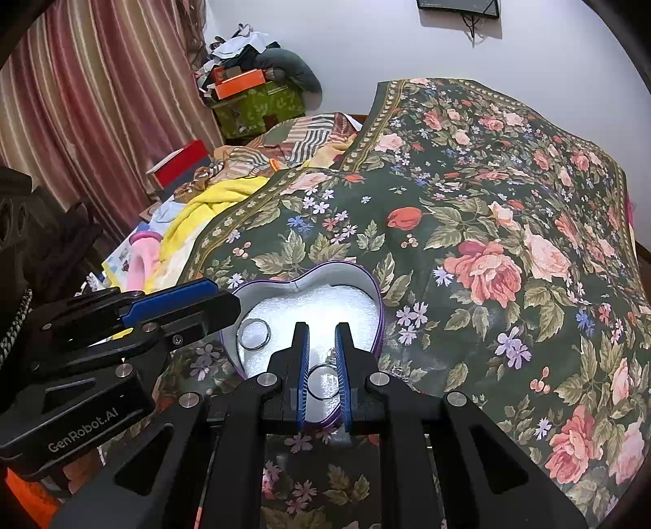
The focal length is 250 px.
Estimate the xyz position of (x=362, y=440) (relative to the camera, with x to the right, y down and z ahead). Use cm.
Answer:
(2.5, 9.7, 11.7)

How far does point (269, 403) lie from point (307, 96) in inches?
69.90

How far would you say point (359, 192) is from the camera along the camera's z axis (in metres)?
0.235

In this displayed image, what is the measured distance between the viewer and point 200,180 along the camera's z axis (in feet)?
2.267

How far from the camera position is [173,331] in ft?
0.293

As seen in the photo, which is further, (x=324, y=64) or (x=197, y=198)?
(x=324, y=64)

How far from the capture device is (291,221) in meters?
0.232

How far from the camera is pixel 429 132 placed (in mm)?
408

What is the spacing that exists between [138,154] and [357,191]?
1606mm

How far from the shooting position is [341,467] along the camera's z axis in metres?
0.106

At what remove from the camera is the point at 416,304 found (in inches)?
6.04

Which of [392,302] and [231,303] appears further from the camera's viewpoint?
[392,302]

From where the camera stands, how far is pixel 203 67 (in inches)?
47.44

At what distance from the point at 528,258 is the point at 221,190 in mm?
426

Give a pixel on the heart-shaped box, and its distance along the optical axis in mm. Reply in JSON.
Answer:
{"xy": [368, 281], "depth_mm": 148}

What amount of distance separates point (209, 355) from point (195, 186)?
68.4 cm

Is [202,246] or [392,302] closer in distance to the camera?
[392,302]

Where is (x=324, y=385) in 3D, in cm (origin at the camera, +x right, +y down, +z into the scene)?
(0.4, 5.8, 11.6)

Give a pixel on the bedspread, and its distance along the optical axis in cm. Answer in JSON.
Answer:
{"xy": [488, 212], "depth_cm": 17.3}
